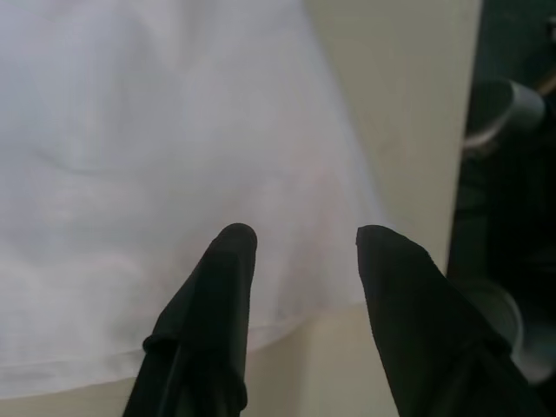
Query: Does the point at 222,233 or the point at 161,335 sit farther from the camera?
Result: The point at 222,233.
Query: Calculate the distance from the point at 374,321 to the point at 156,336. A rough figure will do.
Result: ~5 centimeters.
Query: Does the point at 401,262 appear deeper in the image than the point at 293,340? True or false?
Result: False.
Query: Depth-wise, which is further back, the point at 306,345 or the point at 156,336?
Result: The point at 306,345.
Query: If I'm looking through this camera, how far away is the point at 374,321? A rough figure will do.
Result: ~8 centimeters.
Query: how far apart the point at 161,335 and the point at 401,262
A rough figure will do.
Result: ~5 centimeters.
